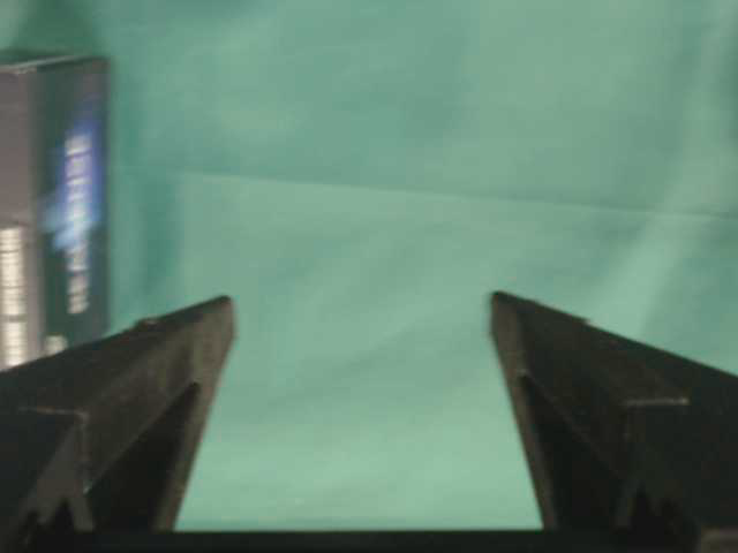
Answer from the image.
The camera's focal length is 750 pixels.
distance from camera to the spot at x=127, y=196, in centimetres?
37.8 centimetres
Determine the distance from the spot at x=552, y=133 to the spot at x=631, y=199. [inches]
2.1 inches
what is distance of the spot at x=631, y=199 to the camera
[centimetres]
37.3 centimetres
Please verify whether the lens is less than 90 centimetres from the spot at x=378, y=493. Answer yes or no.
yes
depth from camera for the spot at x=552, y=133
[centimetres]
36.3 centimetres
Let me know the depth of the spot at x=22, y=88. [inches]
10.9 inches
